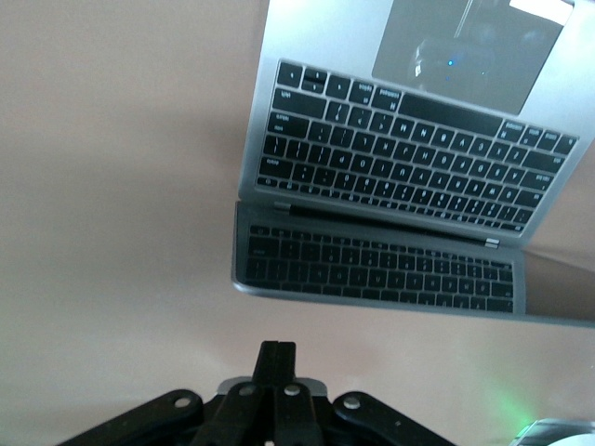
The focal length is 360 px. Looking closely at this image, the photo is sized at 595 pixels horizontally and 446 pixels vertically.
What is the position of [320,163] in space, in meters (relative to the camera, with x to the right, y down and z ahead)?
(0.017, -0.053, 0.305)

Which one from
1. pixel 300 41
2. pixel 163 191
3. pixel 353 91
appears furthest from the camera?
pixel 163 191

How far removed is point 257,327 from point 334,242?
14.4cm

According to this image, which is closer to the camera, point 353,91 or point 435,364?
point 353,91

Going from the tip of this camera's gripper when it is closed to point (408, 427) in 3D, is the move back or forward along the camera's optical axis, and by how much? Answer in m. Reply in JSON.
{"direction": "back", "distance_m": 0.067}

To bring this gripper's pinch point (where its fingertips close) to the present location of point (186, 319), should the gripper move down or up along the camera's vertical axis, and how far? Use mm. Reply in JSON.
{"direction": "down", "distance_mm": 35}

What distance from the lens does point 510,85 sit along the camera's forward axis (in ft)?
0.949

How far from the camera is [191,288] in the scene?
0.359 metres

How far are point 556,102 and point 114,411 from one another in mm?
570

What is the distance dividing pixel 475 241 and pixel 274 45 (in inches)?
10.48

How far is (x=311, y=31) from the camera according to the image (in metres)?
0.255

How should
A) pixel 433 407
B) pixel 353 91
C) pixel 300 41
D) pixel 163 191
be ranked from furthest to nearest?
pixel 433 407 > pixel 163 191 > pixel 353 91 > pixel 300 41

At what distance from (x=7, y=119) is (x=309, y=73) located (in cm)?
22.8

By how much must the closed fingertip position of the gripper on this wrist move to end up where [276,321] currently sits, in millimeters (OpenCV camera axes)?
(-16, 41, 229)

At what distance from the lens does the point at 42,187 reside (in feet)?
0.966

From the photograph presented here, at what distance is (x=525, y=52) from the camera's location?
27.8 cm

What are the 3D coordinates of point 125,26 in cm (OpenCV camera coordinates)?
(-12.1, -13.9, 24.7)

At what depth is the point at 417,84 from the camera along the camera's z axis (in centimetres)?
28.0

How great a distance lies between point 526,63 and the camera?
28.3 centimetres

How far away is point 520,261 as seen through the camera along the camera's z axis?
14.56 inches

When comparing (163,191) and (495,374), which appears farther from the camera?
(495,374)

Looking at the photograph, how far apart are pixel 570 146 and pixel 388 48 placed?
0.646 feet

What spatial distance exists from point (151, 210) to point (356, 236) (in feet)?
0.604

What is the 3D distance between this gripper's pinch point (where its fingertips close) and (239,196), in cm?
17.9

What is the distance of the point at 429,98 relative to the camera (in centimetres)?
28.7

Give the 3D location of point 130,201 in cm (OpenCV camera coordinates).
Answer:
(-14.6, -2.2, 30.9)
